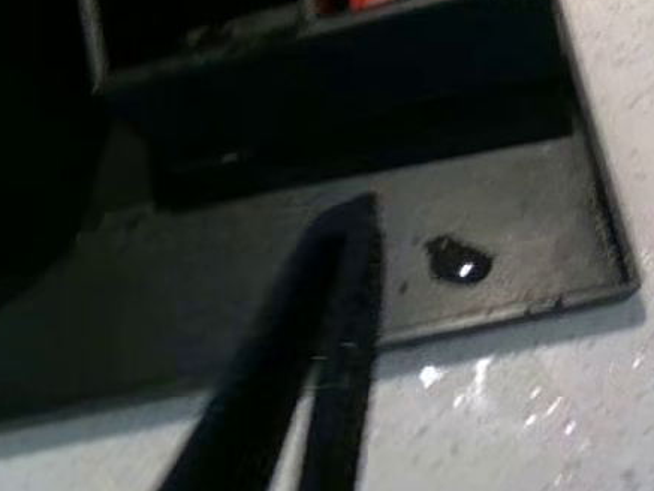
Prompt: Please tell me the depth of the surface at (151, 322) as seen from the camera.
[A] 163.8 inches
[B] 74.8 inches
[C] 34.2 inches
[D] 15.6 inches
Response: D

Prompt: Range to the surface at (511, 141)?
[A] 15.0 inches
[B] 8.7 inches
Response: A

Prompt: Range to the surface at (65, 428)?
[A] 7.9 inches
[B] 15.7 inches
Response: B

Prompt: Is the surface at (494, 315) less than 30 inches away from where the picture was taken?
[A] No
[B] Yes
Response: B

Prompt: Say the depth of the surface at (237, 198).
[A] 11.2 inches
[B] 15.9 inches
Response: B

Prompt: how far away is the surface at (178, 357) from the camera in this shot
[A] 22.7 inches
[B] 15.3 inches
Response: B

Prompt: i need the depth for the surface at (461, 223)
[A] 7.2 inches
[B] 14.7 inches
Response: B

